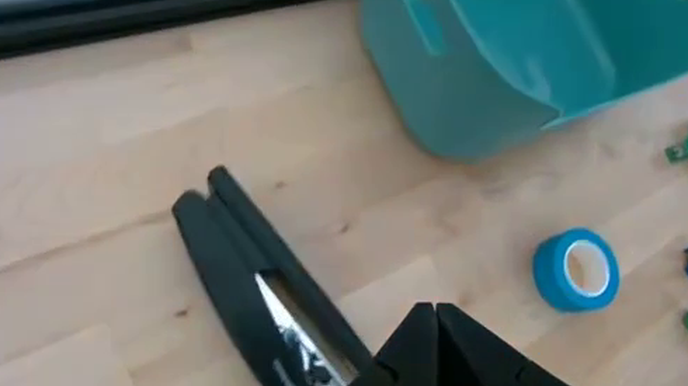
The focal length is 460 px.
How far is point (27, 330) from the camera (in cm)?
23.0
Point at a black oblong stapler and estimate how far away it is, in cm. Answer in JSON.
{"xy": [306, 354], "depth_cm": 24.7}
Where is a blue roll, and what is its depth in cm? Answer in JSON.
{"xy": [574, 261], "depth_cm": 35.3}
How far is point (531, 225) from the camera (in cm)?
36.0
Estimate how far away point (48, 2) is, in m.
0.254
